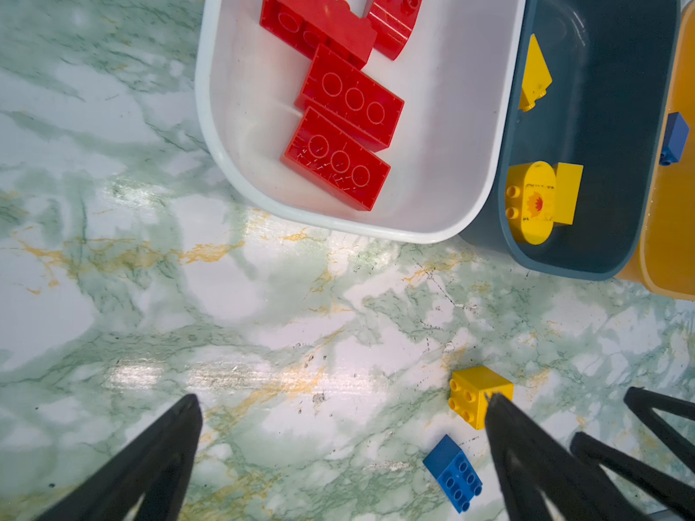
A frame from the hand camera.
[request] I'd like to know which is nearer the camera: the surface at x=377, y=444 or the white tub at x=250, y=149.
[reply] The white tub at x=250, y=149 is nearer.
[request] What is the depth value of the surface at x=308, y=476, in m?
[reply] It's 0.230 meters away.
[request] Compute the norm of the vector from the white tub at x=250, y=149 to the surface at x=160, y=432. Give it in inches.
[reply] Straight line: 5.8 inches.
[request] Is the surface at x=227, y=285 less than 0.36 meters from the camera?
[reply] yep
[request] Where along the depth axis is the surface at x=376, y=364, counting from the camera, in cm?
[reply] It's roughly 24.1 centimeters from the lens.
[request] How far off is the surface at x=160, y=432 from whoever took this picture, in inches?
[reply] Roughly 3.1 inches.
